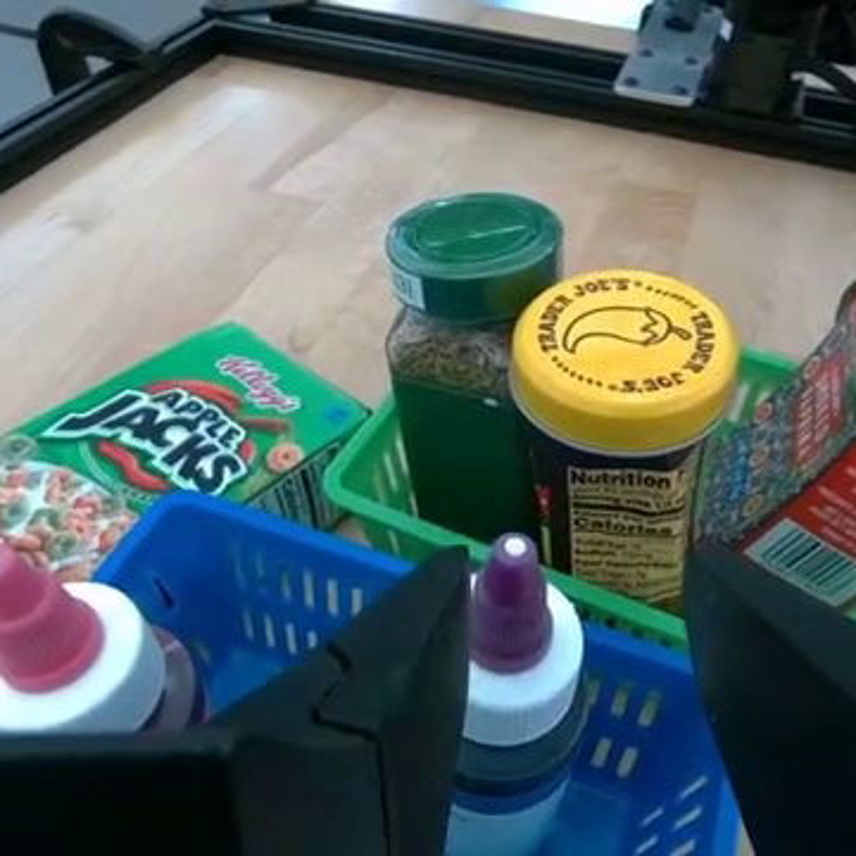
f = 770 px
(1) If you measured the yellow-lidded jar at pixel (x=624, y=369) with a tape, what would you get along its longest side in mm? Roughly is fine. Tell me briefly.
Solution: 73 mm end to end.
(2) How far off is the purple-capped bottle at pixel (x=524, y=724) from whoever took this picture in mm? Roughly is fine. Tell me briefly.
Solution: Maybe 126 mm.
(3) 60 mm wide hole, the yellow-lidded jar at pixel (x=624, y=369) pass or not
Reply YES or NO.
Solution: YES
